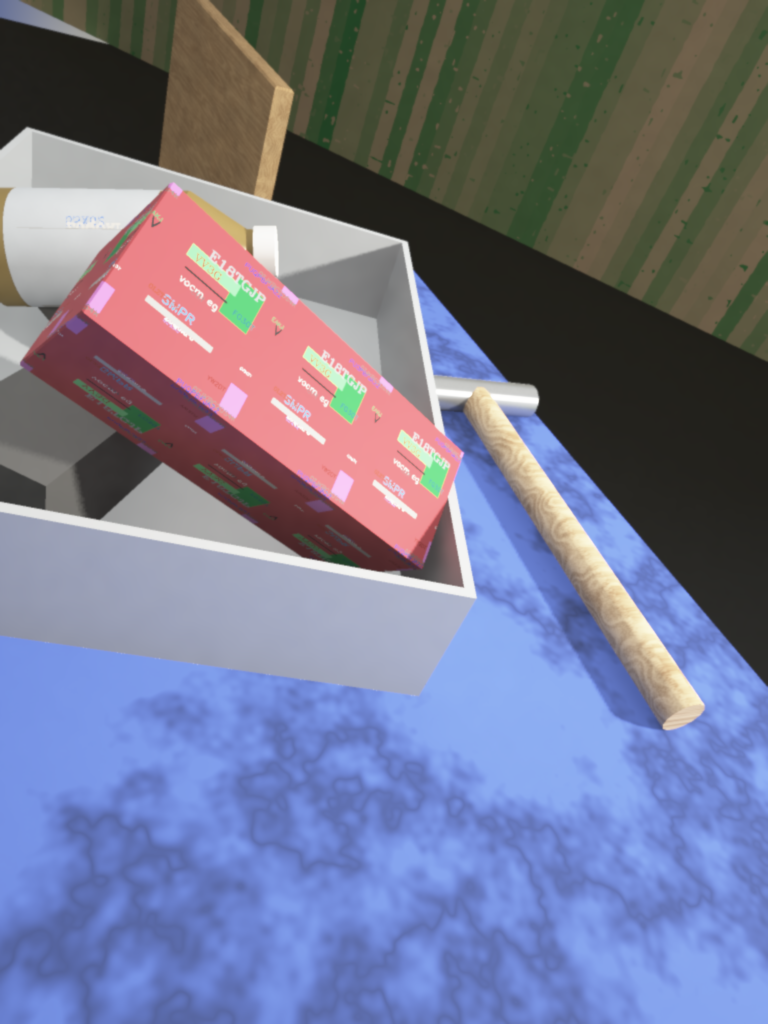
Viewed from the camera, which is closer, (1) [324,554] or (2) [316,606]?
(2) [316,606]

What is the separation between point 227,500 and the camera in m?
0.359

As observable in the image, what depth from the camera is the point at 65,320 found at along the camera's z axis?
273mm

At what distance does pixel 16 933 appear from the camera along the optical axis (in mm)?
242

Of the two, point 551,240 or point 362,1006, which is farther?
point 551,240

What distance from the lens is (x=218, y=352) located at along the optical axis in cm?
28.8

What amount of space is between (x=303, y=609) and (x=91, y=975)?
0.147 m

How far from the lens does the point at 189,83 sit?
73.97 inches

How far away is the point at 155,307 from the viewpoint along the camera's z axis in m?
0.272

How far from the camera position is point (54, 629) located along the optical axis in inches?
12.54

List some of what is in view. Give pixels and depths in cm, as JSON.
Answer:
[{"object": "box", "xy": [247, 393], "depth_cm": 29.5}]

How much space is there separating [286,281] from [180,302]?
14.61 inches

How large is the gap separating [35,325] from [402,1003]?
44.6 cm

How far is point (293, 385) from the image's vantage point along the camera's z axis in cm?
31.0

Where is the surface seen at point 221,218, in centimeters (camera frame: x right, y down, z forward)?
(-9.8, -17.7, 44.2)

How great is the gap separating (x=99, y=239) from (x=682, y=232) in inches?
142.85

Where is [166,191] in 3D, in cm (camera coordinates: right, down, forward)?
(-8.3, -12.2, 28.0)

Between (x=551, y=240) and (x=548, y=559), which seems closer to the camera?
(x=548, y=559)
